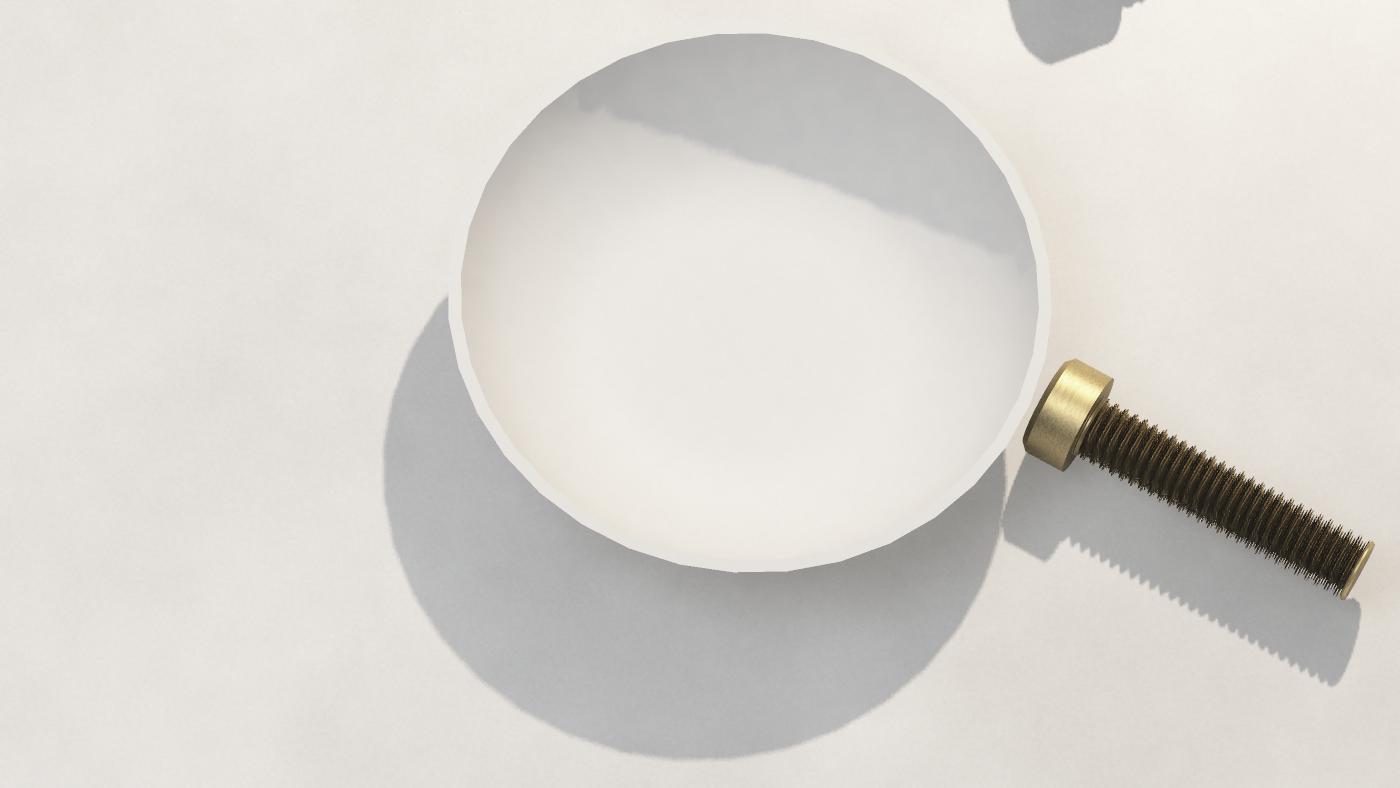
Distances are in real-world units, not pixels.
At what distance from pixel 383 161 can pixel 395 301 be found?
1.46 inches

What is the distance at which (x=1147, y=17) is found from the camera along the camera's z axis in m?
1.223

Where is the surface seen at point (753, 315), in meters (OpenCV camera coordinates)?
(0.013, -0.019, 1.185)

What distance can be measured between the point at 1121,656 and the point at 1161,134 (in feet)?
0.444

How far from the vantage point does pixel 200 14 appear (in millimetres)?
1217

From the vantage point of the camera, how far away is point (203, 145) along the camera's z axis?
120.3 cm

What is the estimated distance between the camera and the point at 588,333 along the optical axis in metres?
1.182

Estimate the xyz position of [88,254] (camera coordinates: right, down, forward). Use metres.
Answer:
(-0.146, -0.033, 1.191)

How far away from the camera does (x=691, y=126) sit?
1.195 metres

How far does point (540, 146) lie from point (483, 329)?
0.158ft

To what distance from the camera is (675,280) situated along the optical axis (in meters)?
1.188

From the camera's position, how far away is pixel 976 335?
1174 mm

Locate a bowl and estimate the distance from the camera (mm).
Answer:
[749, 297], 1187 mm

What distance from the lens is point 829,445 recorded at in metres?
1.172

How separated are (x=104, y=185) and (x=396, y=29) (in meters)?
0.081
